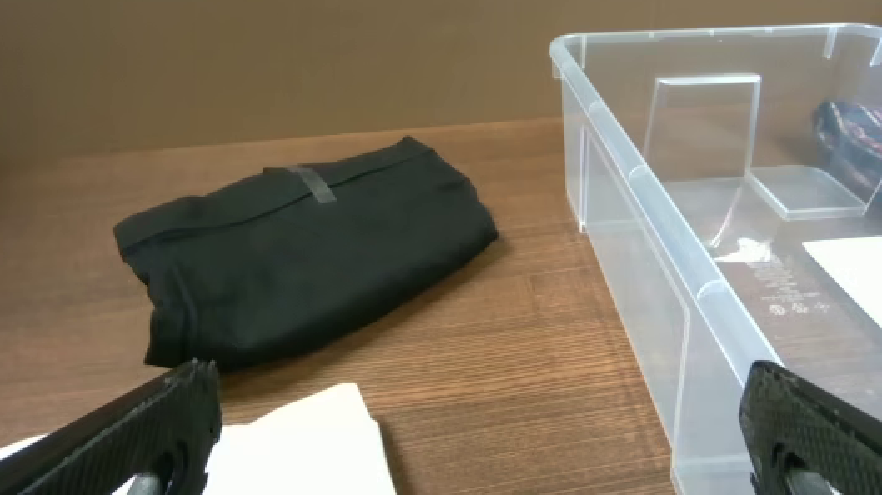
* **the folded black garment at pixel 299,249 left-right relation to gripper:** left
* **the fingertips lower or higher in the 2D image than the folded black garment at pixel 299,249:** lower
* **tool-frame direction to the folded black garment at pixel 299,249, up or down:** down
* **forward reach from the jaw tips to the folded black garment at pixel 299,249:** 24 cm
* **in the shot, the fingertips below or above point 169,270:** below
